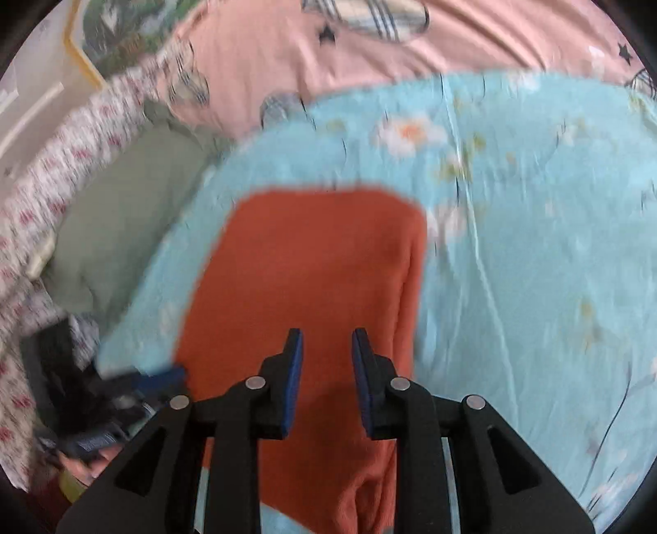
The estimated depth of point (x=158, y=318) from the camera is 357 mm.
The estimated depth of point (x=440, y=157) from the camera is 246 mm.
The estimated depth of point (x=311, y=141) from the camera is 388 mm.
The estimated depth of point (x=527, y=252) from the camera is 150 mm.
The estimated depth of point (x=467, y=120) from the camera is 246 mm.
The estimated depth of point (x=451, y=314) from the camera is 165 mm.
